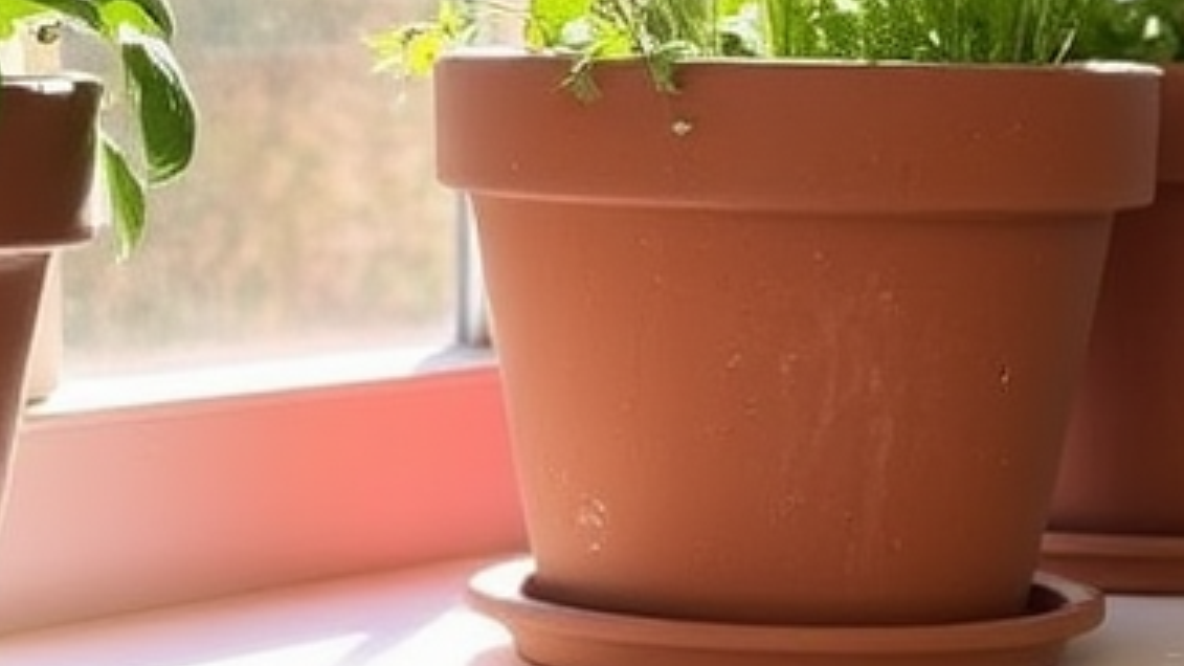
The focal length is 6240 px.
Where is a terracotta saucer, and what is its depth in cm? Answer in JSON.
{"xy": [780, 645], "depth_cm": 145.3}
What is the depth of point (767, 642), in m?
1.455
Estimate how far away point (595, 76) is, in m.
1.438
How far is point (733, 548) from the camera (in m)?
1.471
